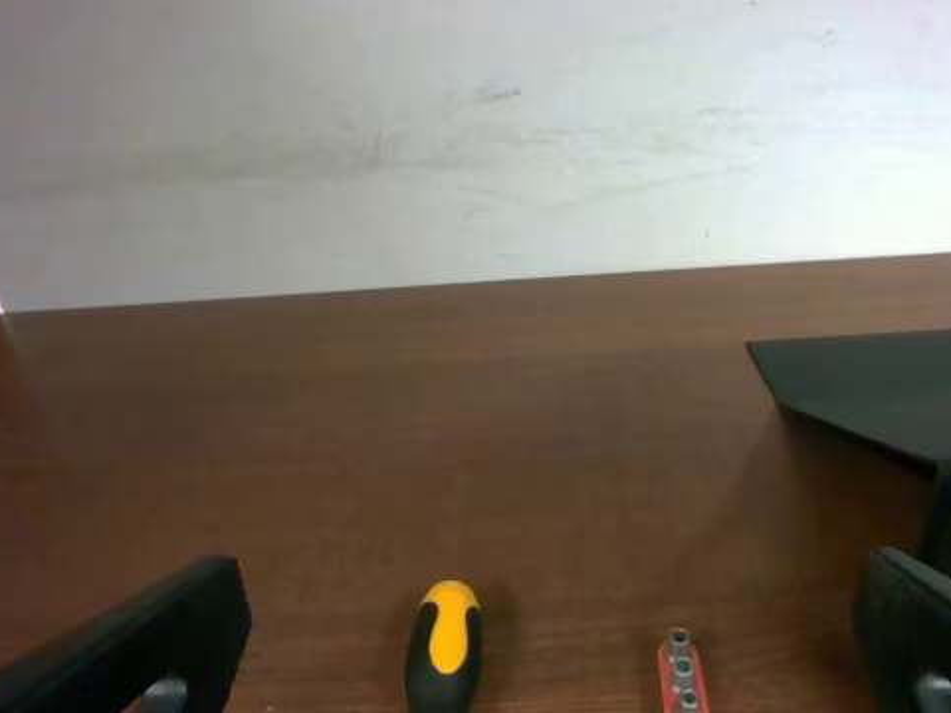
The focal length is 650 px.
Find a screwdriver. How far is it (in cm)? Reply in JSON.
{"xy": [444, 652], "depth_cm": 24.4}
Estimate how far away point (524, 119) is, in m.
0.549
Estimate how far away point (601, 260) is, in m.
0.616
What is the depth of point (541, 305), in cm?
56.9
